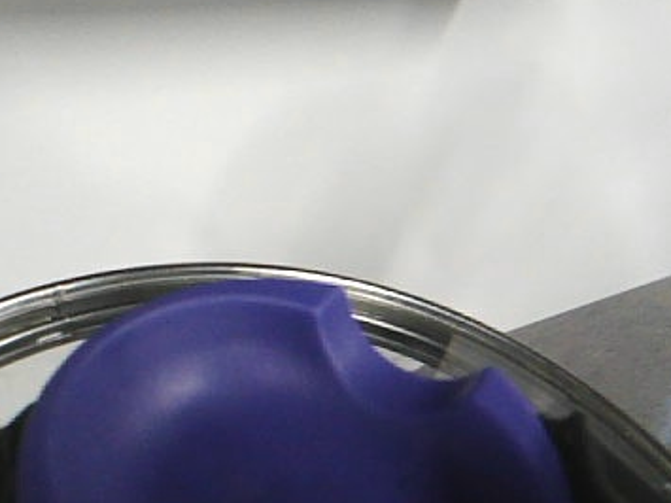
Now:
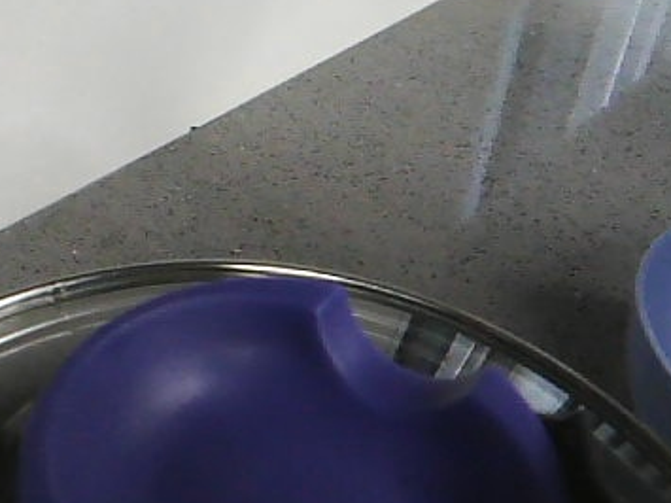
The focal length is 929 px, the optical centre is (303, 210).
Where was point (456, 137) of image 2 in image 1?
[641, 408]
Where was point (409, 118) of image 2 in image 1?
[602, 384]
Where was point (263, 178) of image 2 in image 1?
hidden
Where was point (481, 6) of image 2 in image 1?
out of view
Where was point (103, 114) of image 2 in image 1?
hidden
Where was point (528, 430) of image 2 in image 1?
on the gripper
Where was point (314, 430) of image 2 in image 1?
moved
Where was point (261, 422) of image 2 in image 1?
moved
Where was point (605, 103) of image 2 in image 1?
out of view
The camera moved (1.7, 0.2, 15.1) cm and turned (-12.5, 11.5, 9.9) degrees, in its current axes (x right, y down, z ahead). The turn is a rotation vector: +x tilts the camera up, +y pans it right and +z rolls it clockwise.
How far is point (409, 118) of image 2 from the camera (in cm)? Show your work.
Match in image 1: (602, 384)
Lens distortion: small
With the camera's turn undone = (602, 384) rotated by (12.5, -11.5, -9.9) degrees = (411, 141)
Parallax in y = 141 - 118 = 23 px
Pixels from centre = 141 - 210 = -69 px
Depth = (focal length · move down - pixels from centre · move ahead) / parallax = (929 · 0.2 - (-69) · 15.1) / 23 = (185.8 - (-1041.9)) / 23 = 1227.7 / 23 = 53.4 cm
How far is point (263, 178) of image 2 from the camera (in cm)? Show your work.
Match in image 1: hidden, so can't triangulate
Depth ≈ 47.0 cm
